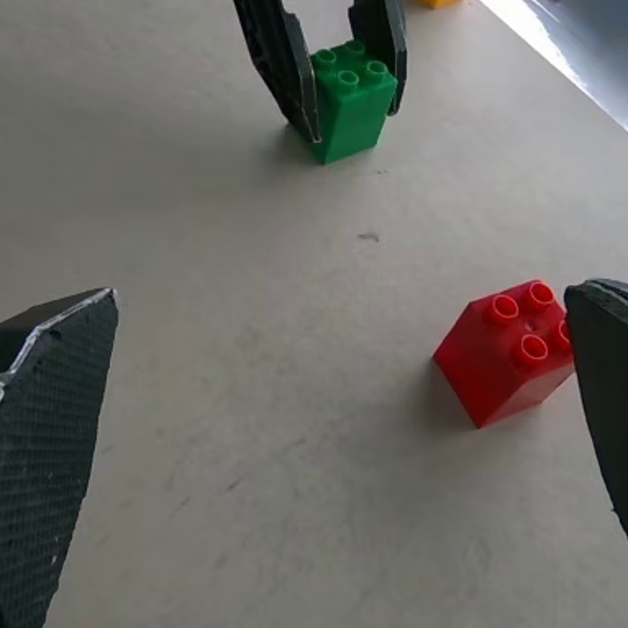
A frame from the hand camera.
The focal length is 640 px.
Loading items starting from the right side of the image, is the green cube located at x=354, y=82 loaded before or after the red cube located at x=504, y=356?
after
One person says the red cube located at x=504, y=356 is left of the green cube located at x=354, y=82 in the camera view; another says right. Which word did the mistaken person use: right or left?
left
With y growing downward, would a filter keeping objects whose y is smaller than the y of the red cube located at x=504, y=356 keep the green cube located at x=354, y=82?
yes
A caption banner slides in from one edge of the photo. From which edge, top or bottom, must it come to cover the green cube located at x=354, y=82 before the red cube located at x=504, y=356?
top
